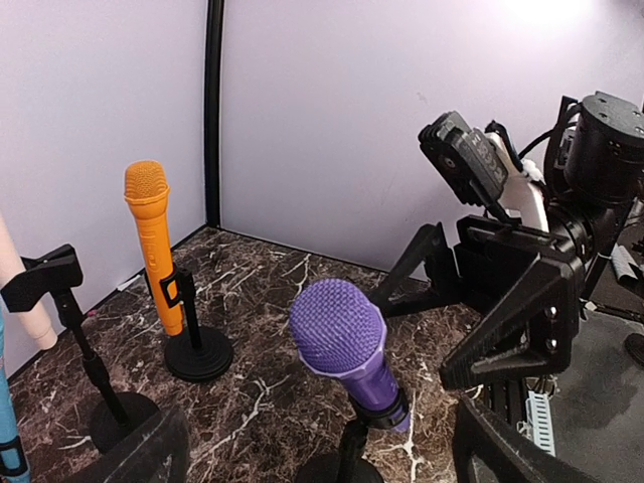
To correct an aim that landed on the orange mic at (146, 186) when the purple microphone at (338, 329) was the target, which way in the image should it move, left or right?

right

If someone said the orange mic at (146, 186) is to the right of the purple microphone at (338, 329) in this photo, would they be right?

no

